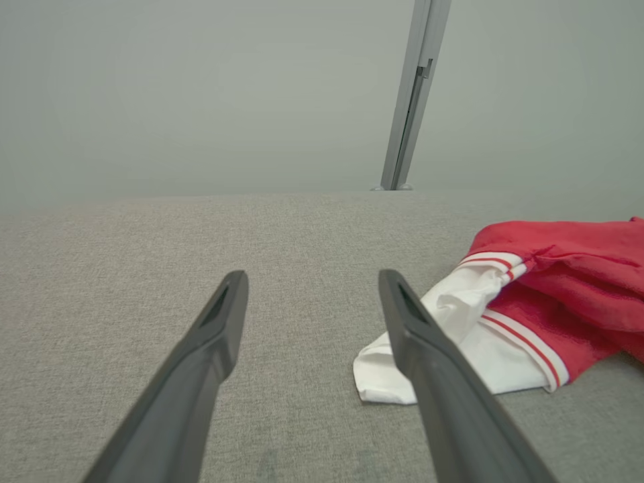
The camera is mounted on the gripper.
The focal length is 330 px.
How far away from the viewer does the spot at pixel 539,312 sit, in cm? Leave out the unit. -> 24.1
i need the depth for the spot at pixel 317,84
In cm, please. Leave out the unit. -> 62.9
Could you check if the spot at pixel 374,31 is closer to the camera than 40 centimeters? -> no
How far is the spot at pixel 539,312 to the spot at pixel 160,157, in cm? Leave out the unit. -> 67.0
